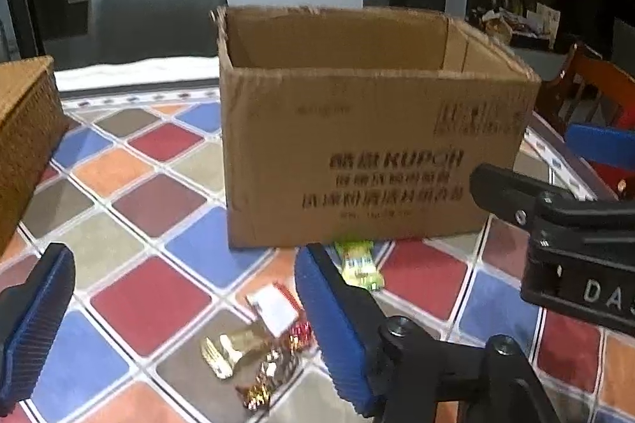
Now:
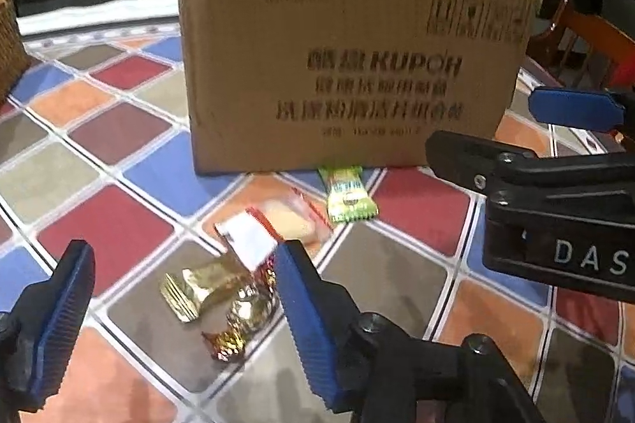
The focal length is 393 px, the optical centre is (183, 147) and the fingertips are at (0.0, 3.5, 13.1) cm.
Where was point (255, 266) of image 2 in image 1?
[280, 333]
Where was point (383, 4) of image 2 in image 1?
[397, 114]
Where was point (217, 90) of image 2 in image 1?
[252, 185]
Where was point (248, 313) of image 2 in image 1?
[273, 372]
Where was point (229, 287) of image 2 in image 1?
[258, 350]
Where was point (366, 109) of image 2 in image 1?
[378, 197]
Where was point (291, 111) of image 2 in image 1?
[313, 201]
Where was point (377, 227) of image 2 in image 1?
[383, 296]
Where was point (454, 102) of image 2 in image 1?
[455, 187]
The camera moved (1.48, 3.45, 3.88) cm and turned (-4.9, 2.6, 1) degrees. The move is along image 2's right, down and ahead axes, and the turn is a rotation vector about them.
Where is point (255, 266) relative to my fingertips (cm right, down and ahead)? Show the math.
Match in image 1: (280, 333)
Lens distortion: too large to triangulate
Depth by eye ≈ 19.5 cm
Right of the camera ≈ 3.7 cm
Down from the camera ≈ 6.2 cm
Offset = (right, down, depth) - fingertips = (3.7, 6.2, 19.5) - (0.0, 3.5, 13.1) = (3.7, 2.7, 6.4) cm
Is that point where the fingertips would close? no
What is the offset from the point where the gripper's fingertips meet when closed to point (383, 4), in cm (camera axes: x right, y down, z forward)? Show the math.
Match in image 1: (397, 114)
Lens distortion: too large to triangulate
Depth by eye ≈ 17.7 cm
Right of the camera ≈ 10.5 cm
Down from the camera ≈ -7.6 cm
Offset = (right, down, depth) - fingertips = (10.5, -7.6, 17.7) - (0.0, 3.5, 13.1) = (10.5, -11.1, 4.6) cm
Is that point where the fingertips would close? no
